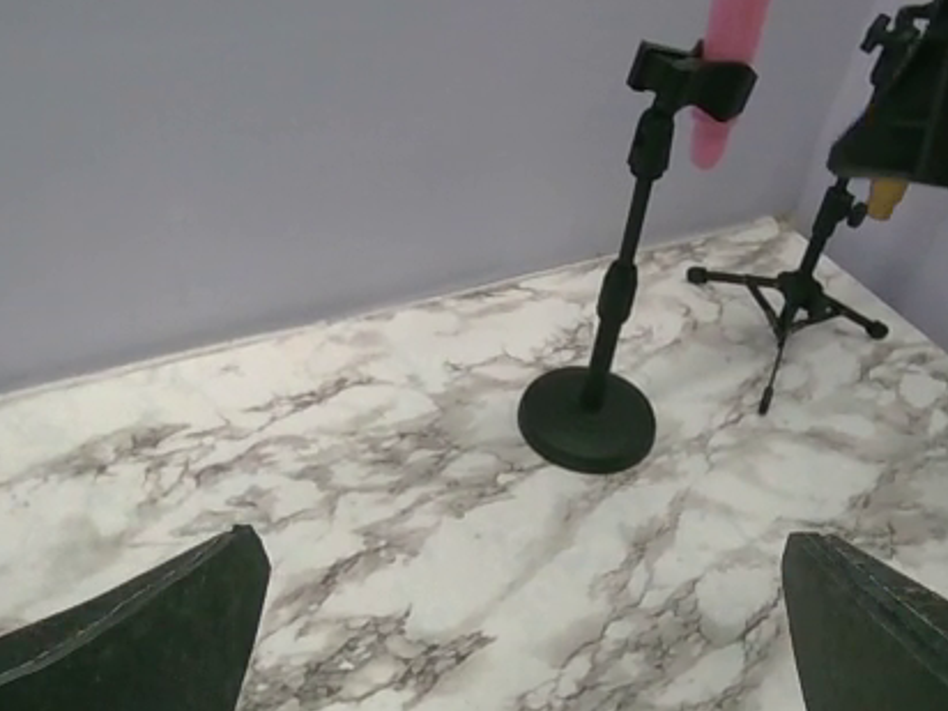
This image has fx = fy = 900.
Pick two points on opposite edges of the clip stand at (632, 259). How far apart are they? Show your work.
True size ≈ 30.0 cm
Edges: (573, 470), (690, 54)
Apparent size = √((690 − 573)² + (470 − 54)²) = 432 px
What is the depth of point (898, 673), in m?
0.102
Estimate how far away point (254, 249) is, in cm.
68.9
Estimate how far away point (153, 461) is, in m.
0.625
